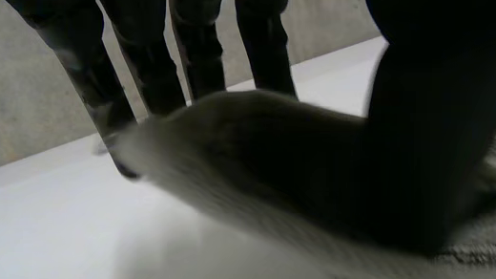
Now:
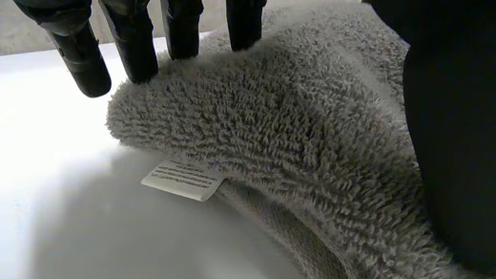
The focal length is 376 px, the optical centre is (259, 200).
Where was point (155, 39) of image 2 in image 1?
[342, 49]
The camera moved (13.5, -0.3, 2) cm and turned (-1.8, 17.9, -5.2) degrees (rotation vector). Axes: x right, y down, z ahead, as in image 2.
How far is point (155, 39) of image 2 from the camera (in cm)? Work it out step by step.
In image 1: (342, 49)
Lens distortion: small
Without the rotation = (342, 49) rotated by (1.8, -17.9, 5.2) degrees = (237, 42)
Shift in x = 237 - 155 = 82 px
Pixels from centre = 237 - 259 = -22 px
Depth = (focal length · move right - pixels from centre · move ahead) / shift = (376 · 13.5 - (-22) · 2) / 82 = (5076 - (-44)) / 82 = 5120 / 82 = 62.4 cm
